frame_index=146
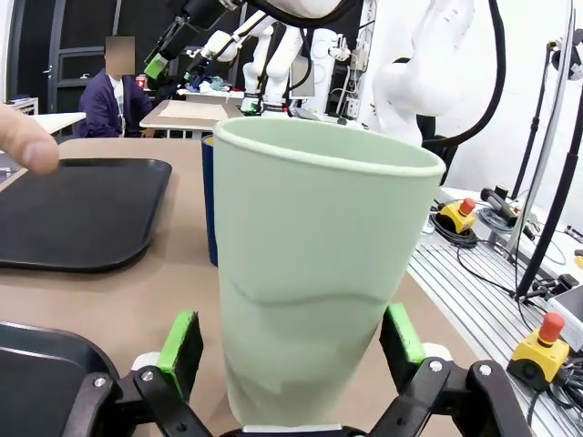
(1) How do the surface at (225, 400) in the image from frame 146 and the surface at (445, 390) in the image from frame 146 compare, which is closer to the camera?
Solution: surface at (445, 390) in the image from frame 146
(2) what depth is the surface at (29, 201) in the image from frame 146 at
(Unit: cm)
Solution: 35.4
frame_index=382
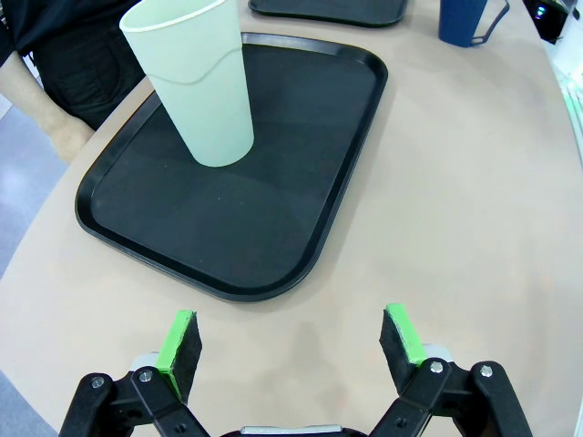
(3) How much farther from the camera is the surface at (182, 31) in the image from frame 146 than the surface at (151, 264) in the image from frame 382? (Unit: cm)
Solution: 16.0
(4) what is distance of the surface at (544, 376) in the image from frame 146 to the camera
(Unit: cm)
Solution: 33.5
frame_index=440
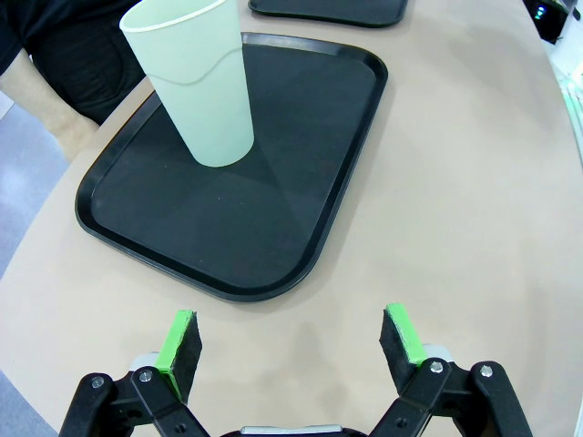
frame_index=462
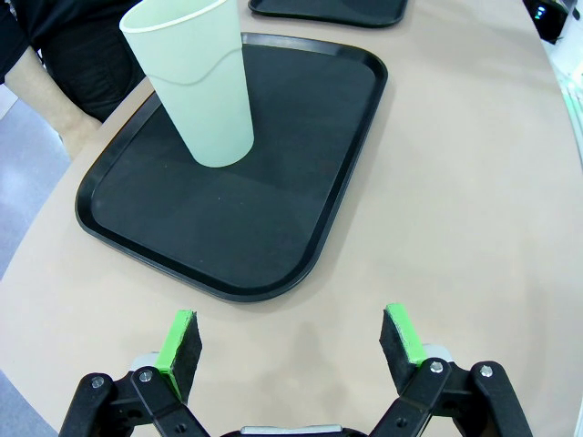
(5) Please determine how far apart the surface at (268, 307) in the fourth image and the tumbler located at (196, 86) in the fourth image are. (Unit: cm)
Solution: 17.4
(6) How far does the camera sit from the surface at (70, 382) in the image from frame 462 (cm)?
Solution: 22.1
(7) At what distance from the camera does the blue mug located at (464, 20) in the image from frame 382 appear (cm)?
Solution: 36.0
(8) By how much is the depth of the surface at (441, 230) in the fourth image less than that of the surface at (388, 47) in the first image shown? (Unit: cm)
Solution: 344.4
